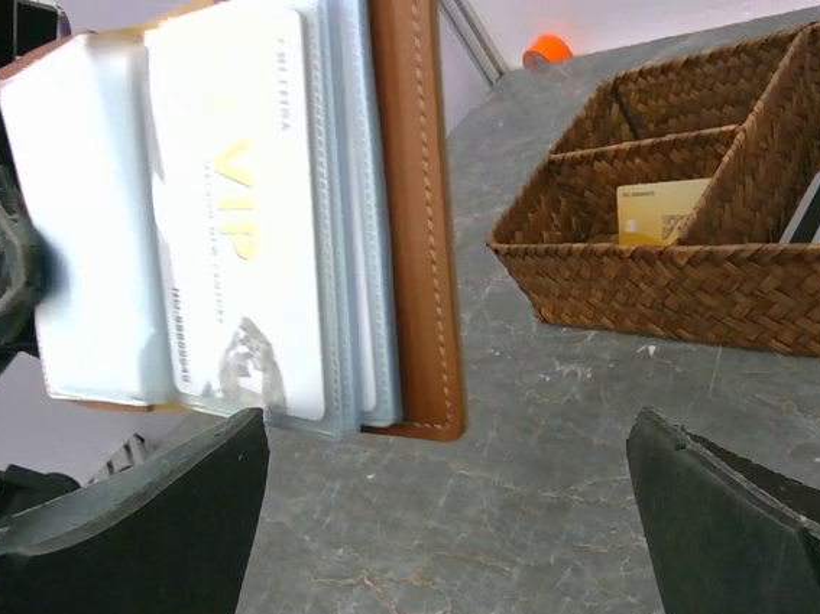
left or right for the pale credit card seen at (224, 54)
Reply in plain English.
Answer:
Relative to the end effector, the pale credit card seen at (224, 54) falls on the left.
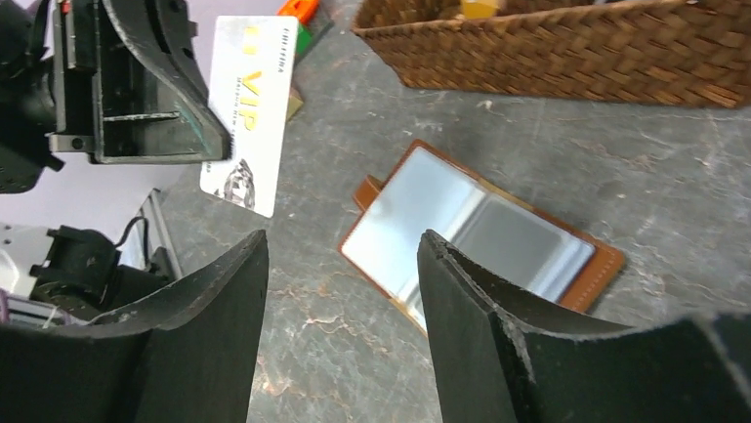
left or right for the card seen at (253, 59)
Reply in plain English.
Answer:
Relative to the end effector, the card falls on the left.
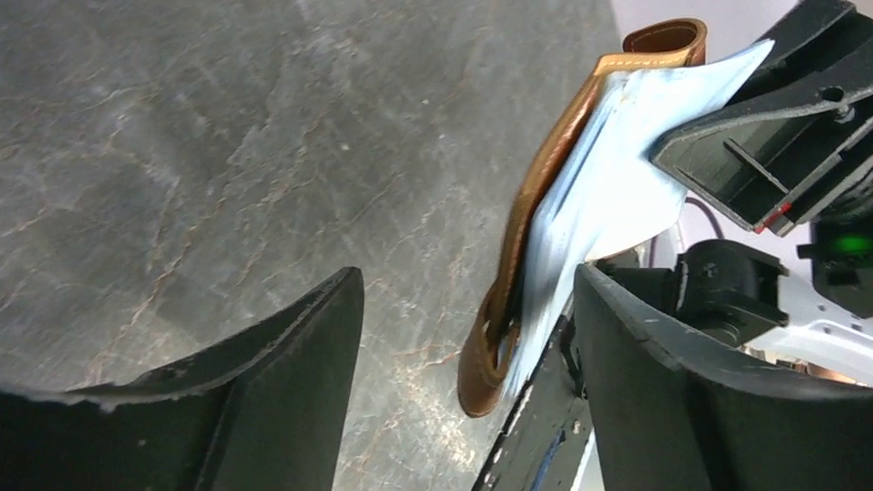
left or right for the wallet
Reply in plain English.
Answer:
Relative to the end effector, the wallet falls on the right.
